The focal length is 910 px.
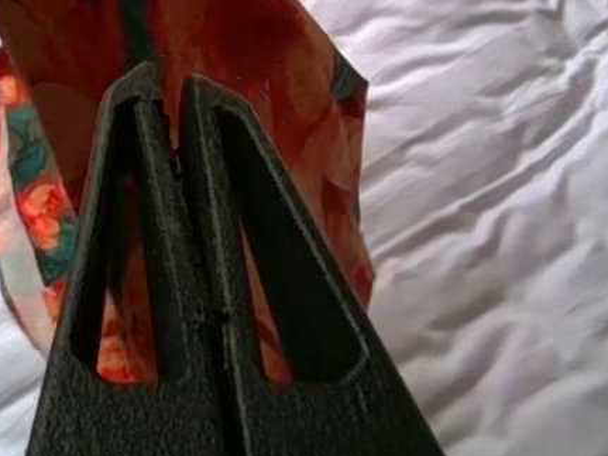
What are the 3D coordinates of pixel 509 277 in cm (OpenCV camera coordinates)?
(13.9, 3.3, 68.9)

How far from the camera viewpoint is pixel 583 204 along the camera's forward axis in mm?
702

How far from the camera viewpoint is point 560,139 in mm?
725

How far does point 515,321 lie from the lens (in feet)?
2.217

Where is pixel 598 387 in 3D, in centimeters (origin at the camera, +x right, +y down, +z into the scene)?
(18.3, 10.0, 65.0)

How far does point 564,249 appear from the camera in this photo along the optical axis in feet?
2.267

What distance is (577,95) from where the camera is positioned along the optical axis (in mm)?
738

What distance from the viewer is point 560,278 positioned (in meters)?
0.683

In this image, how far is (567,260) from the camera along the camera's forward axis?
0.688m

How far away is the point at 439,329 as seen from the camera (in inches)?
26.78

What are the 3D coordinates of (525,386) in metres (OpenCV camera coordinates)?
(0.140, 0.102, 0.657)

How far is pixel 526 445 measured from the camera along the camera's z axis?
0.642m
